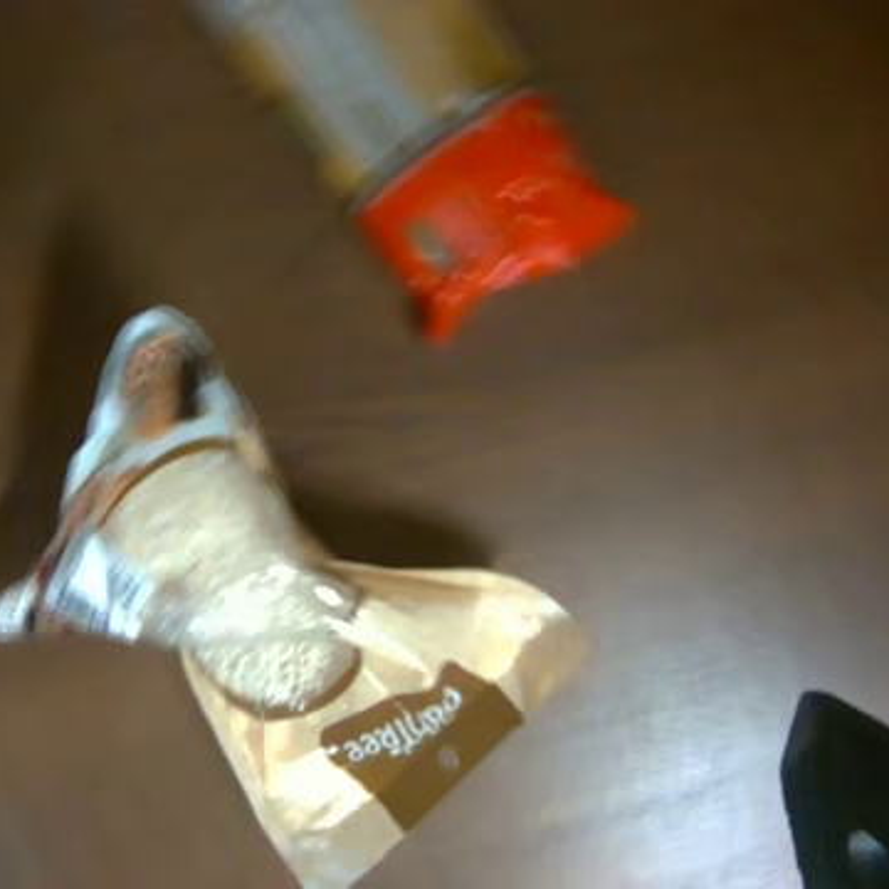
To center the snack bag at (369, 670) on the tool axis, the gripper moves 0.1 inches to the left and 5.3 inches down.
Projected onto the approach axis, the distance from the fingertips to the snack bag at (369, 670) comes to 6.7 inches.
